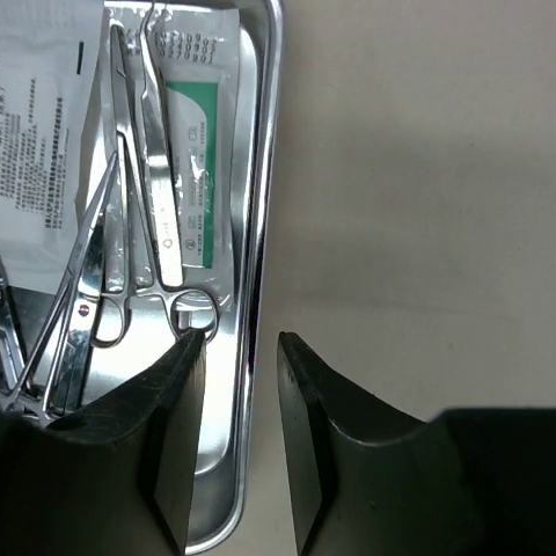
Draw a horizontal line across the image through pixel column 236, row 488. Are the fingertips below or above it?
above
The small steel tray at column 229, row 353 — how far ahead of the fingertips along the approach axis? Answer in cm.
3
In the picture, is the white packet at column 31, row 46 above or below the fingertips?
above
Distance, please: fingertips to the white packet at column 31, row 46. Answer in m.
0.15
